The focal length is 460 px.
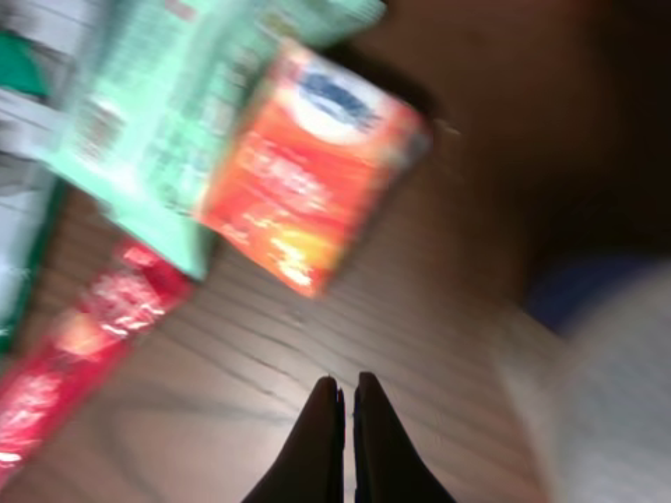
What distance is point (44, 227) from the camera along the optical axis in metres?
0.20

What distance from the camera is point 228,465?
19.4cm

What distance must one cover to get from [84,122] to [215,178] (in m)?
0.07

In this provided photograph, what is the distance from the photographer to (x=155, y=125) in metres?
0.17

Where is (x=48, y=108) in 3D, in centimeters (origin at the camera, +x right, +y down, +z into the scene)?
(-12.4, -6.2, 19.5)

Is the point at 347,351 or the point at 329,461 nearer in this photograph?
the point at 329,461

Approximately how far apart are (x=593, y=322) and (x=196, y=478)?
0.582 feet

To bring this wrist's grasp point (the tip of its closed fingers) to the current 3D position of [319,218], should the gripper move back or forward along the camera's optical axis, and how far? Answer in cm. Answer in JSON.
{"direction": "forward", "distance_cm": 5.9}

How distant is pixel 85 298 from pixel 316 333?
0.341 ft

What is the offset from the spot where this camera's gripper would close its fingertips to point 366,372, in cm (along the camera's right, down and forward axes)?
(1.2, 1.4, 8.6)

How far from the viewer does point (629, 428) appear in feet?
0.28

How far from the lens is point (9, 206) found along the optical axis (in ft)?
0.66

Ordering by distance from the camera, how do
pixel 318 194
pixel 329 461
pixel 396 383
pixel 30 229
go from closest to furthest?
pixel 329 461, pixel 318 194, pixel 396 383, pixel 30 229

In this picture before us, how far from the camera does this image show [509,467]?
0.562 ft

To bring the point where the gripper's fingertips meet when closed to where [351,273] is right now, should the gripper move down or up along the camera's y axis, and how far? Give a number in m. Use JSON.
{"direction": "up", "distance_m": 0.026}

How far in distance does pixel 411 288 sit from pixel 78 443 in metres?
0.17

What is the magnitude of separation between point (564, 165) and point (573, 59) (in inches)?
1.52

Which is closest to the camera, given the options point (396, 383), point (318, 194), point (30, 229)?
point (318, 194)

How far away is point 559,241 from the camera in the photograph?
165 millimetres

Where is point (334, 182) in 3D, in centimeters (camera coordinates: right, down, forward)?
(0.0, -2.3, 15.2)

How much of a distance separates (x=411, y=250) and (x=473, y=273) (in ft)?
0.08

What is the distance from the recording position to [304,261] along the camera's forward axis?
0.16 m

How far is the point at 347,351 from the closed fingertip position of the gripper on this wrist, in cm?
8.8

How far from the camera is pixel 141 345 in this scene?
0.20 m

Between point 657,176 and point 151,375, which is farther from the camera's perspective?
point 151,375

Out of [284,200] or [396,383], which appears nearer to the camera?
[284,200]

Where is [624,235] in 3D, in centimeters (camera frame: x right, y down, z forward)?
(10.4, -0.6, 16.1)
